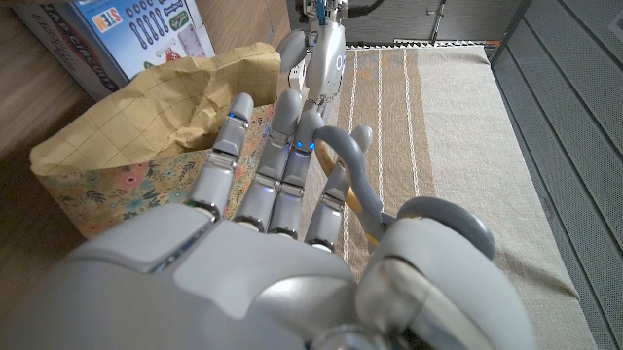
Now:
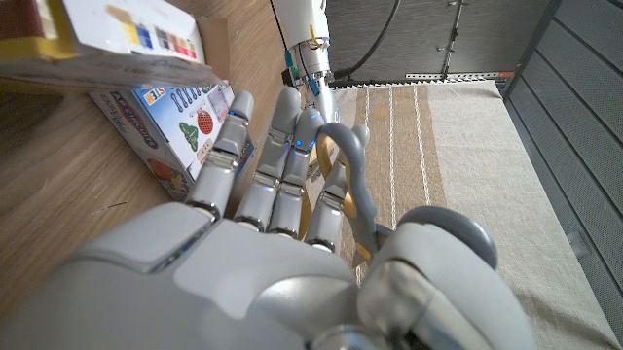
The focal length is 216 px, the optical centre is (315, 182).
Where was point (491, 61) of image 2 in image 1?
[479, 29]
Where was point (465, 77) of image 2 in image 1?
[455, 42]
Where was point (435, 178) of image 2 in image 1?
[422, 145]
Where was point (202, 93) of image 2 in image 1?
[171, 30]
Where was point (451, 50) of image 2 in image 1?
[440, 14]
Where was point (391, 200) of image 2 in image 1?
[379, 167]
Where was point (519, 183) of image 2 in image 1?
[500, 149]
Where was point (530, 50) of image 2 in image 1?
[517, 17]
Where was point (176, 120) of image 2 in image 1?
[139, 57]
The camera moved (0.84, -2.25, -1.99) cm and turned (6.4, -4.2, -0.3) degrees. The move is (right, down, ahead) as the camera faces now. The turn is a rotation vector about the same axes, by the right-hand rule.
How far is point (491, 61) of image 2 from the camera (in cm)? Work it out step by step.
Same point in image 1: (479, 29)
Lens distortion: small, but non-square pixels can throw off triangulation
Estimated depth ≈ 174.4 cm
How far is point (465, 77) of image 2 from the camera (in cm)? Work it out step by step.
Same point in image 1: (455, 42)
Lens distortion: small, but non-square pixels can throw off triangulation
Estimated depth ≈ 181.4 cm
